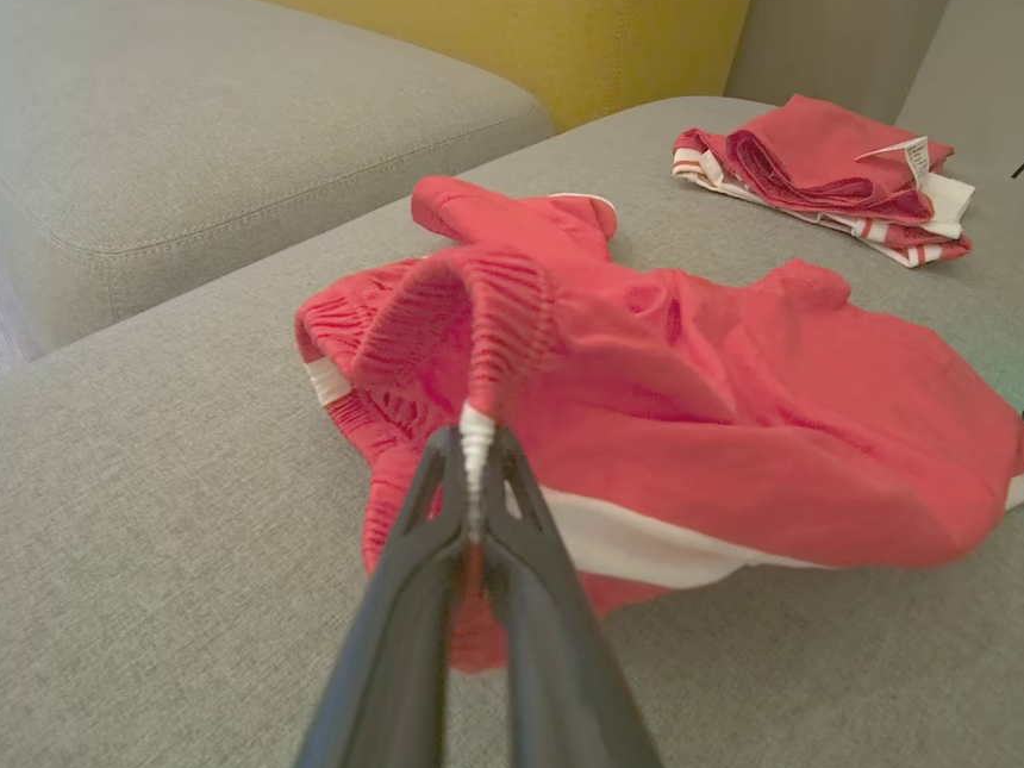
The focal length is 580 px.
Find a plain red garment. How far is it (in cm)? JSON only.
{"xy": [790, 154], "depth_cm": 36.3}
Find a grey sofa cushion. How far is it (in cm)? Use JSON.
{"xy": [33, 603], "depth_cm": 18.3}
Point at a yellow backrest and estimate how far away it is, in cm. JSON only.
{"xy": [599, 23], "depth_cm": 65.0}
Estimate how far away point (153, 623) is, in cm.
17.8
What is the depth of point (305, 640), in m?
0.174
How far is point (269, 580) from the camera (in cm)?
18.8
